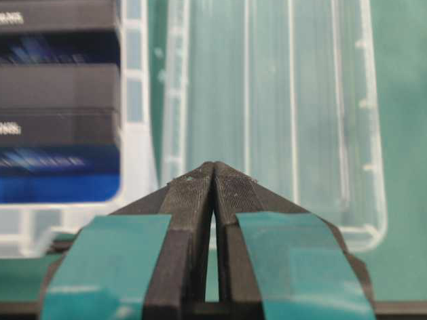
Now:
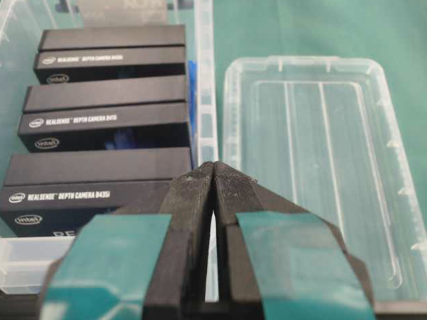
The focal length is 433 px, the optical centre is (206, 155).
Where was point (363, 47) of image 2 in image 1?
out of view
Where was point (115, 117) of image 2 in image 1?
[20, 18]
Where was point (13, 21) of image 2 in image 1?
out of view
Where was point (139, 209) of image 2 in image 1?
on the gripper
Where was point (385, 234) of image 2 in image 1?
[339, 152]
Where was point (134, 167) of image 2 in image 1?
[46, 90]
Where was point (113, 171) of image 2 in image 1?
[19, 96]
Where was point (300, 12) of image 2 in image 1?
out of view
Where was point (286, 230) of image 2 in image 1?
on the gripper
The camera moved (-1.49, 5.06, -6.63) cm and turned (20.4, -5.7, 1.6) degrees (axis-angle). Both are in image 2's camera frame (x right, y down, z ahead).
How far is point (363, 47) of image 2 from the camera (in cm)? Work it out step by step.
Match in image 1: out of view, so can't triangulate
Depth ≈ 59.2 cm
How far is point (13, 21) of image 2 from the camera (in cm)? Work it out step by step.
Match in image 1: out of view, so can't triangulate
Depth ≈ 40.5 cm
